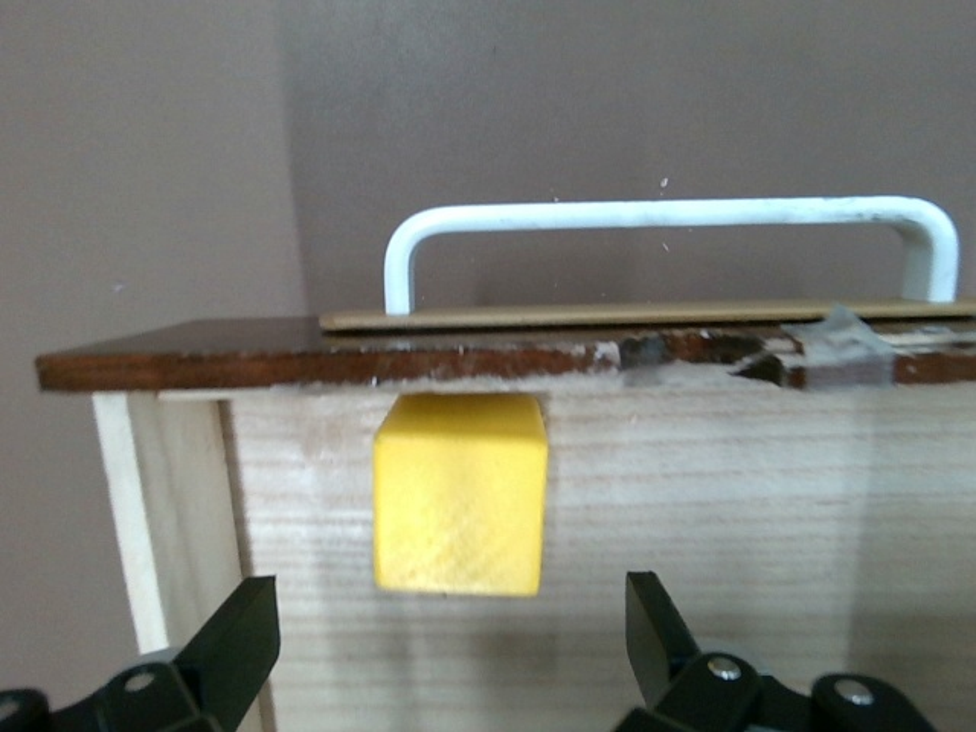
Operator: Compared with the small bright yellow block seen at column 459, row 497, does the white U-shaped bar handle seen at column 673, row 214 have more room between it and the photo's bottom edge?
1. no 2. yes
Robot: 2. yes
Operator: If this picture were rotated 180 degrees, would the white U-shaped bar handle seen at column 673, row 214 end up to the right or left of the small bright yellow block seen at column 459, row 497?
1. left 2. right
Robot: 1. left
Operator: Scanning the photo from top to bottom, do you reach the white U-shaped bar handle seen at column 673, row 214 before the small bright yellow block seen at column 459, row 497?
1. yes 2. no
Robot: 1. yes
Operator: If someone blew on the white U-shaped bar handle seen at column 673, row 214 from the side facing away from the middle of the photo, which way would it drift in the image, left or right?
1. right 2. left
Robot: 2. left
